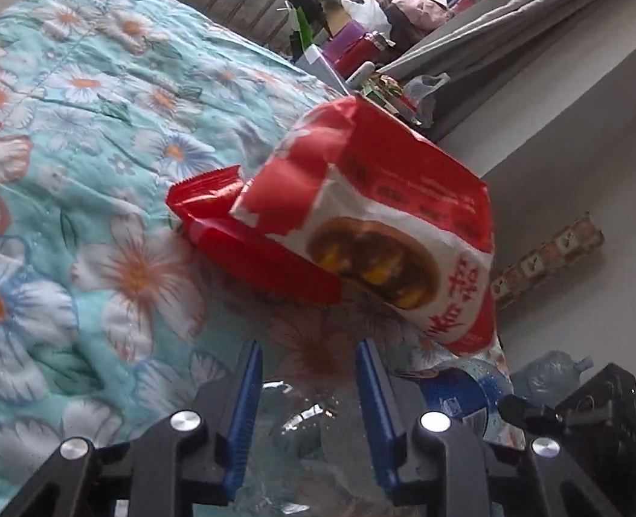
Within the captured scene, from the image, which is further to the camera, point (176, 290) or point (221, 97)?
point (221, 97)

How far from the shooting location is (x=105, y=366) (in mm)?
124

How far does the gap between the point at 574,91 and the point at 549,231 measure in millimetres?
769

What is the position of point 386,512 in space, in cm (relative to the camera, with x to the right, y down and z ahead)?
(4.0, 14.2, 17.1)

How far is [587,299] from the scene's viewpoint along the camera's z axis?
1448 mm

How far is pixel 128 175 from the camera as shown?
0.182 m

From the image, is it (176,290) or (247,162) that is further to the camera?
(247,162)

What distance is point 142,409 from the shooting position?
124 mm

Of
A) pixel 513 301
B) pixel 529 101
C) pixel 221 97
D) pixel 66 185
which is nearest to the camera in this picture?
pixel 66 185

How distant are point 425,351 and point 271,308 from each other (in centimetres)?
15.1

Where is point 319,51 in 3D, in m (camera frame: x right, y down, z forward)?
(0.012, -0.713, 1.144)

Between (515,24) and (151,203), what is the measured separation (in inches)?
61.80

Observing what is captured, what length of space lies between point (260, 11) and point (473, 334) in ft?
7.585

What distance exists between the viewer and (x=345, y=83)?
1.075 meters

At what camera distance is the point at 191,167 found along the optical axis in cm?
21.9

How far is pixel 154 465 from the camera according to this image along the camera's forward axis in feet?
0.195

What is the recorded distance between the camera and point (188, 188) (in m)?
0.172
